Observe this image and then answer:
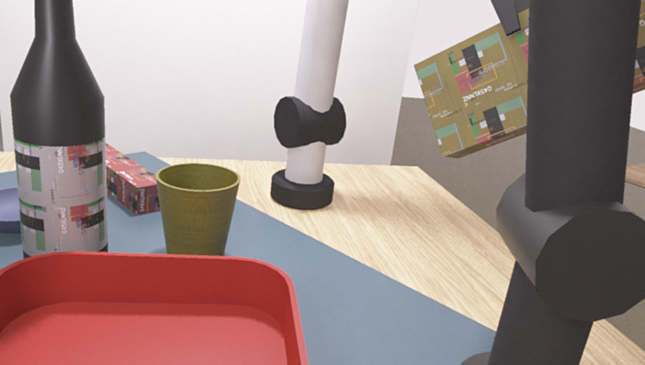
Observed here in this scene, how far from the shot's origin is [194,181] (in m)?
0.62

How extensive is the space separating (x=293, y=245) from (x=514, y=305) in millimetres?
339

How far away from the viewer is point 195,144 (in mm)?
1087

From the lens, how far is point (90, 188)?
48.5cm

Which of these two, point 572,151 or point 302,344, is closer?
point 572,151

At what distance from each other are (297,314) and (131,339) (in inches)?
5.80

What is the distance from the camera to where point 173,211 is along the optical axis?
1.808 ft

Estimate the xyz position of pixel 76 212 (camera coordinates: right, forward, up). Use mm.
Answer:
(-224, 481, -27)

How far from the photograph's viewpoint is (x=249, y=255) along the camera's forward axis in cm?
62.4

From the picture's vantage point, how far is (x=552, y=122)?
0.31 m

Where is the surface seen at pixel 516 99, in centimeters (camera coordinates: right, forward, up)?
(16.6, 45.2, 7.1)

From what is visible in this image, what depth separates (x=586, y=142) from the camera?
0.31 meters

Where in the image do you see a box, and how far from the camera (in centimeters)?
(131, 183), 68.6 centimeters

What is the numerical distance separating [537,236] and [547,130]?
65mm

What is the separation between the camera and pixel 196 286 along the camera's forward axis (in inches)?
19.94

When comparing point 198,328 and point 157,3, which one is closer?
point 198,328

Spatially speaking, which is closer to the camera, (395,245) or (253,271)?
(253,271)

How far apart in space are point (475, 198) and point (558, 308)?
2.52m
